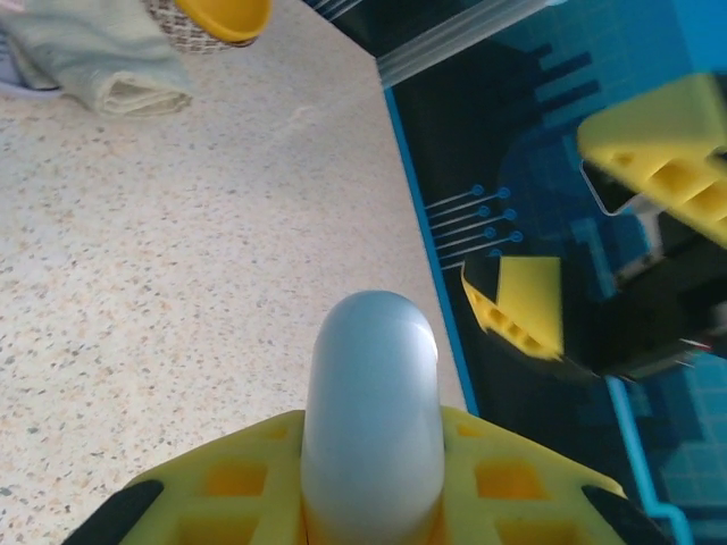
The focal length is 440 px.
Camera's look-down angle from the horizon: 29°
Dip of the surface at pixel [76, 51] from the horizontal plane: 39°
